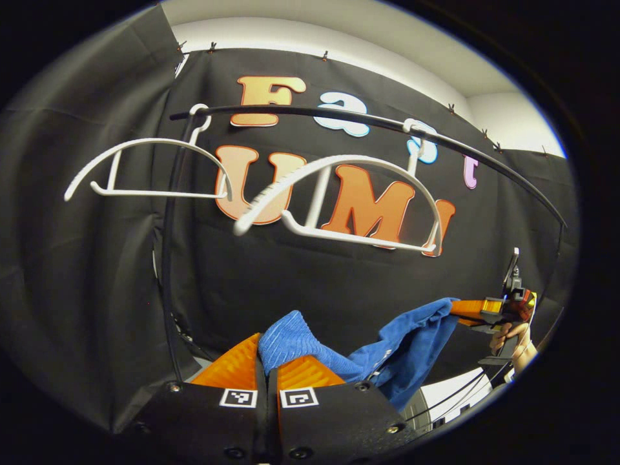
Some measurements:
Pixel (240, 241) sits 29.7 in from the camera.
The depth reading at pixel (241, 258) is 30.5 in.
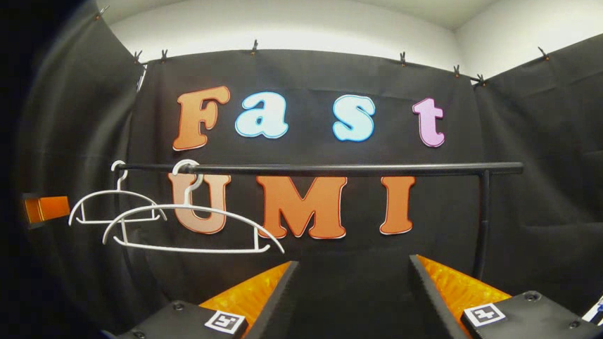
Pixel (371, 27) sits 52.8 in from the camera.
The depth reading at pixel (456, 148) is 39.2 in.
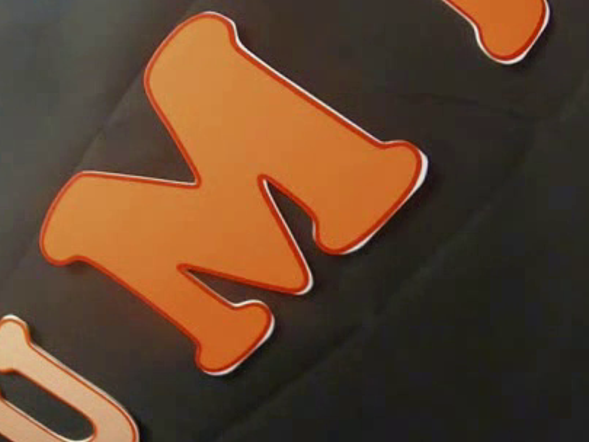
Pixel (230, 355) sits 21.4 in from the camera.
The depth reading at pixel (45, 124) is 20.4 in.
